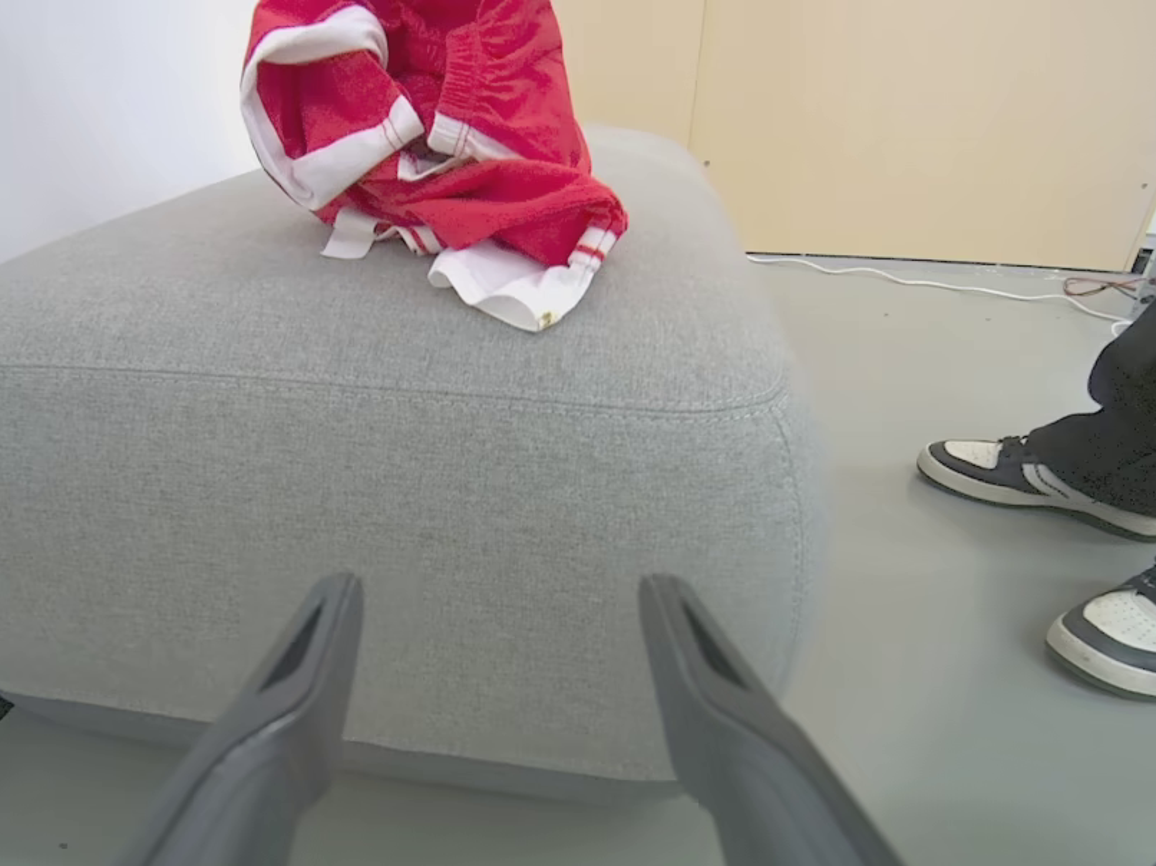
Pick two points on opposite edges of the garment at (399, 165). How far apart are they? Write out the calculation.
Actual span: about 15.9 cm
Opposite edges: (263, 165), (590, 165)
Span in the image = 590 - 263 = 327 px
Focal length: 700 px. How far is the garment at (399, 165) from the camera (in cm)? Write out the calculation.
Depth = focal length * actual span / span in the image = 700 * 15.9 / 327 = 34.0 cm
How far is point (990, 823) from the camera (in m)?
0.472
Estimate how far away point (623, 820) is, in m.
0.474
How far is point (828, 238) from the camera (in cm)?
177.6
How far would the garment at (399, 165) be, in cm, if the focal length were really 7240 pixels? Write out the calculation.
Depth = focal length * actual span / span in the image = 7240 * 15.9 / 327 = 352.0 cm
